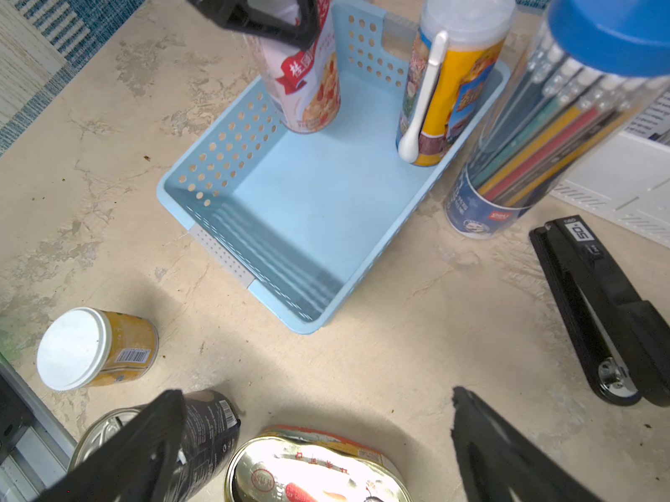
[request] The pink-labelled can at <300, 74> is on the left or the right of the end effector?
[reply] Left
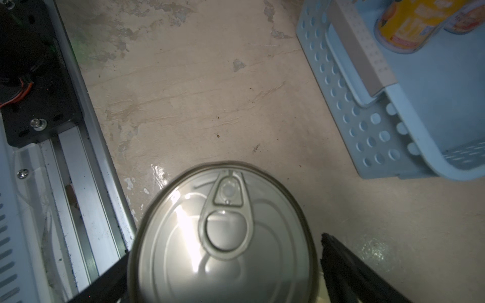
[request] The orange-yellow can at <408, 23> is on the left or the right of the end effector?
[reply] Right
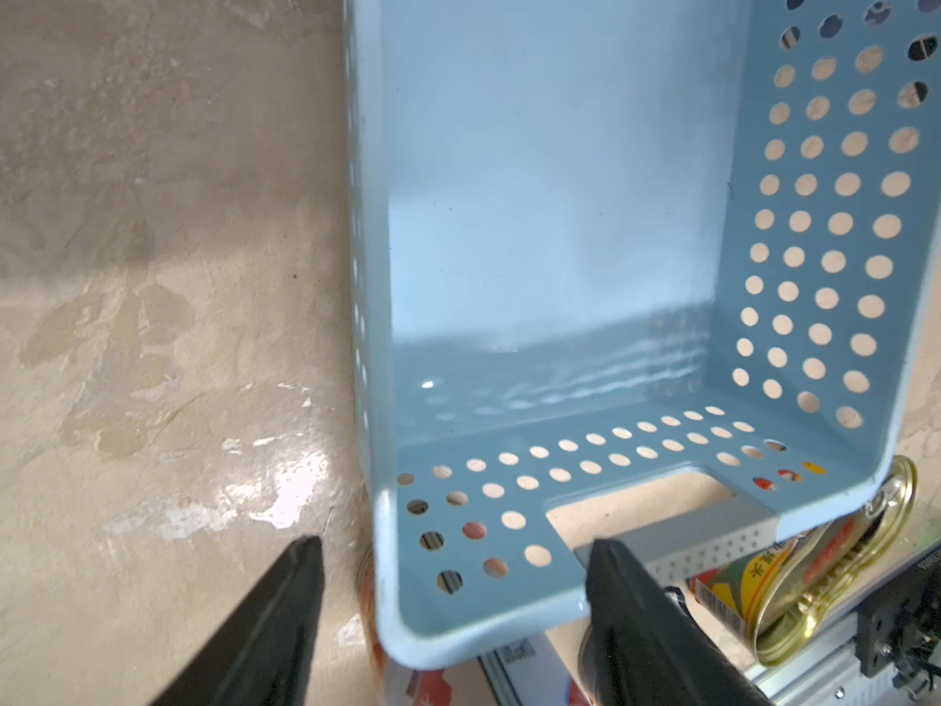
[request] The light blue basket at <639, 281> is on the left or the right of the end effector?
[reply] Right
